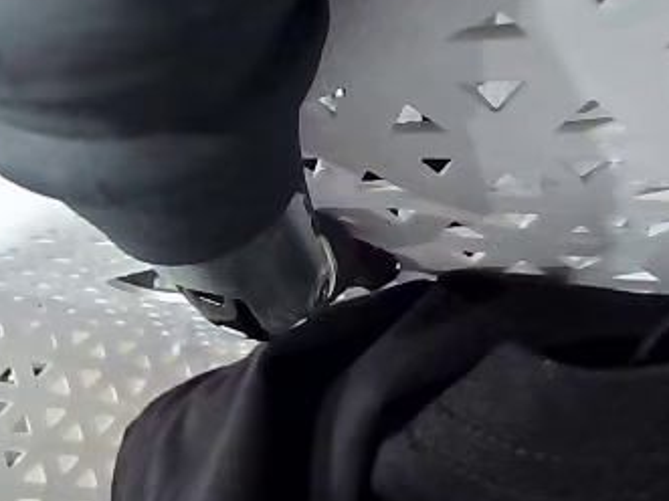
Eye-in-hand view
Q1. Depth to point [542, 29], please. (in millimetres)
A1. 64 mm

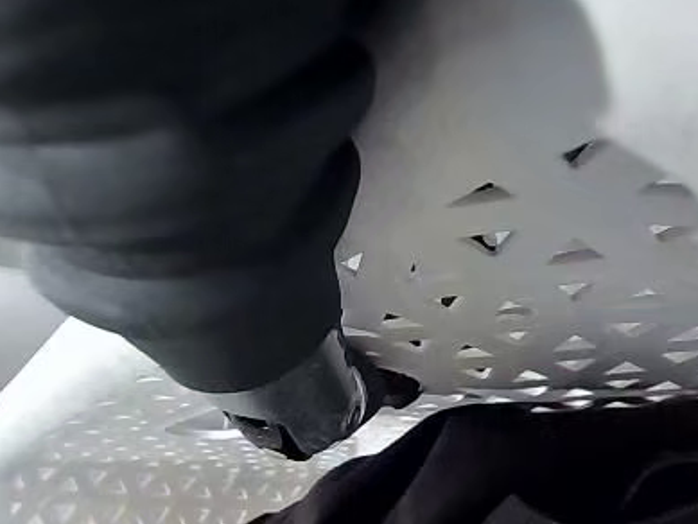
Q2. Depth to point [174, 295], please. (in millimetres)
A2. 66 mm

